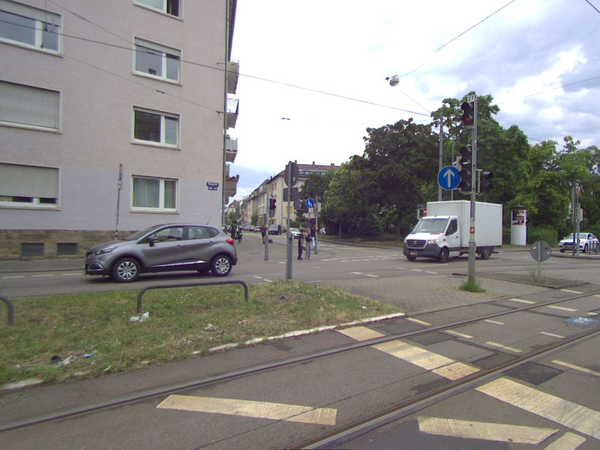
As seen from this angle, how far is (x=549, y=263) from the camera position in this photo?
16.2 meters

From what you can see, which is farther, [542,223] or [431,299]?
[542,223]

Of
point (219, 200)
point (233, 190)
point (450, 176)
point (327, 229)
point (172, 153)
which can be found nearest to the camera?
point (450, 176)

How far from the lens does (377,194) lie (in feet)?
114

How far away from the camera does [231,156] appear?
31.5 meters

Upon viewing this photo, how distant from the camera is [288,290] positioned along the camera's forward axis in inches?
324

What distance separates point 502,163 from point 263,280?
26.4 metres

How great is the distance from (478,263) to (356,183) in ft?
65.1

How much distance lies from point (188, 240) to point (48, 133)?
8.52 m

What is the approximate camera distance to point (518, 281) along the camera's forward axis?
32.7ft

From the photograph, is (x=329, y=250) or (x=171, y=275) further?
(x=329, y=250)

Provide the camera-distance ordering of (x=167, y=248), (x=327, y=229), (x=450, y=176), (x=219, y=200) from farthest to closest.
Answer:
1. (x=327, y=229)
2. (x=219, y=200)
3. (x=167, y=248)
4. (x=450, y=176)

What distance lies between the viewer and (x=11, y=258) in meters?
14.0

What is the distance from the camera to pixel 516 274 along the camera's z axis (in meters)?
11.2

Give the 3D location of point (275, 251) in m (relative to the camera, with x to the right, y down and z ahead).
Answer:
(-1.38, 1.43, 21.27)

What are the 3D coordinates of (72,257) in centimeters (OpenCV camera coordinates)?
(-886, 121, 1481)

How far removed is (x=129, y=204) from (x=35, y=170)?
3441 mm

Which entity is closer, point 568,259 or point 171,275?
point 171,275

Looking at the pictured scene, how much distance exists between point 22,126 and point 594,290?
762 inches

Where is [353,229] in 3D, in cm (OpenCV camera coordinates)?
(626, 55, 4320)

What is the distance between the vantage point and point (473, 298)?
301 inches

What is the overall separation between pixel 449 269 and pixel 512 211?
98.9ft

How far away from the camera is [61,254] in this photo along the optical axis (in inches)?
592
